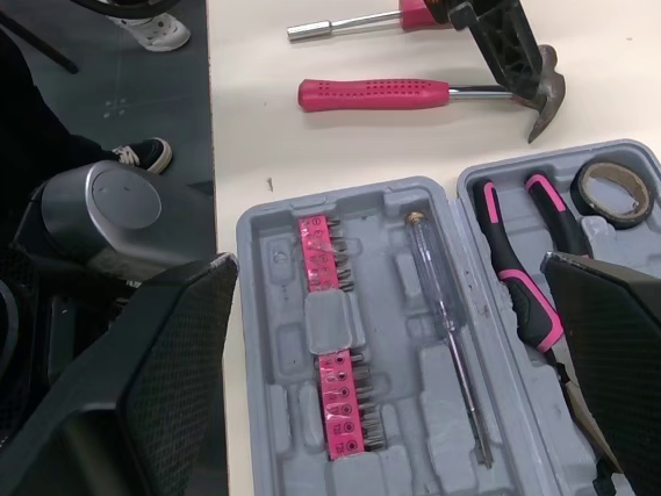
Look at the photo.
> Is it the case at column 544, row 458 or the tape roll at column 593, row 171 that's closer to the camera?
That's the case.
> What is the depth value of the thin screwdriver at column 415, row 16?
I'd say 34.3 cm.
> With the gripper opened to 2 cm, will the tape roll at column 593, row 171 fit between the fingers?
no
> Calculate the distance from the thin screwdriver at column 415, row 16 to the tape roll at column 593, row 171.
It comes to 17.5 cm.
